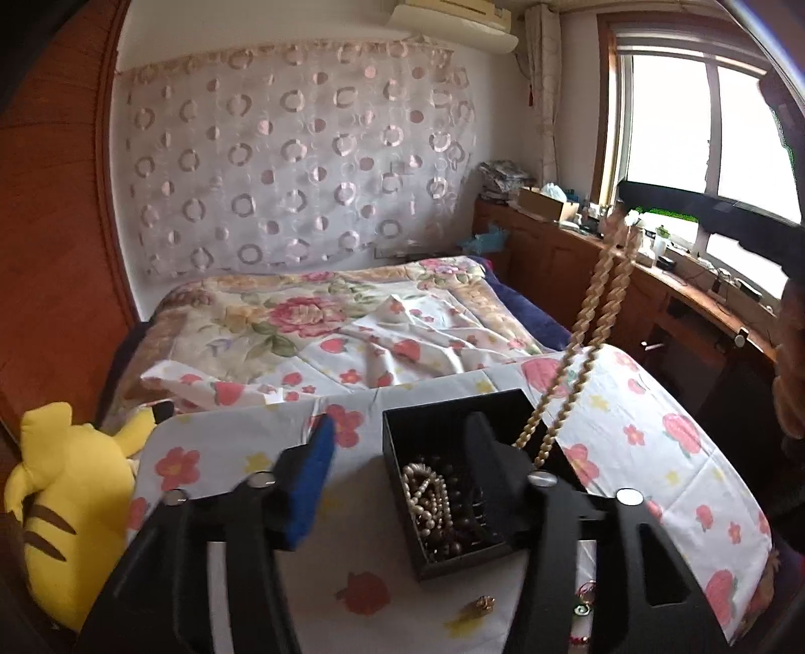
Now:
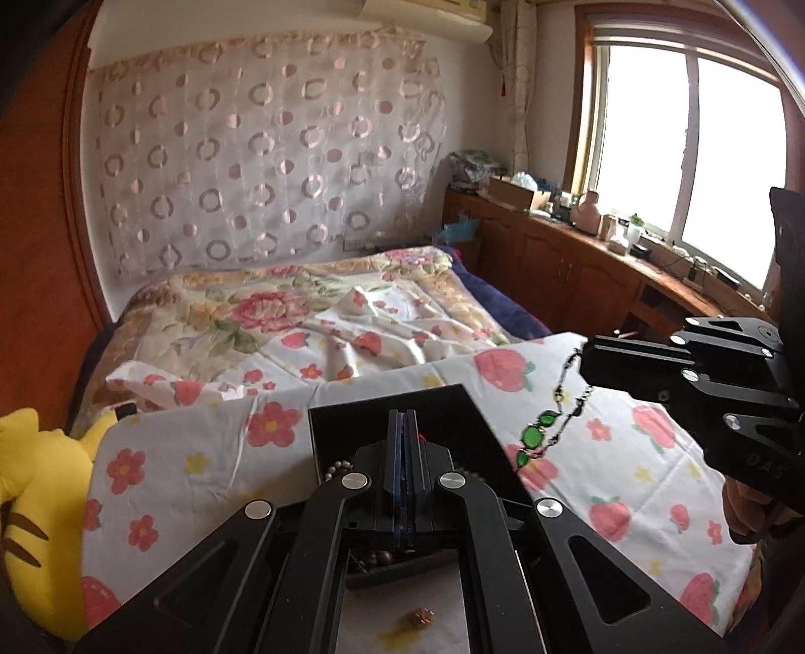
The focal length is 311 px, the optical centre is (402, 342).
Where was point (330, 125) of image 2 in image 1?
[362, 133]
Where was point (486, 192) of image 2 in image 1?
[516, 203]
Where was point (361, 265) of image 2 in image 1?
[396, 273]
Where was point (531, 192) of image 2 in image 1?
[560, 204]
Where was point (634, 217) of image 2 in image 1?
[661, 228]
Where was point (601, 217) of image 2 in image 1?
[629, 228]
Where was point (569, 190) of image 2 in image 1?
[597, 201]
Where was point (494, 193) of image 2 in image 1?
[524, 204]
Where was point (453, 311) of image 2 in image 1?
[487, 321]
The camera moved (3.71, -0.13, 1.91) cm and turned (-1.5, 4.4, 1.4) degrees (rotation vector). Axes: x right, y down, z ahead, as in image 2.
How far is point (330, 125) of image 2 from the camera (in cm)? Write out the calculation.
In image 1: (362, 133)
Lens distortion: too large to triangulate
Depth by eye: about 148.6 cm
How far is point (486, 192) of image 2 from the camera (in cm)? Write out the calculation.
In image 1: (516, 203)
Lens distortion: too large to triangulate
Depth by eye: about 176.6 cm
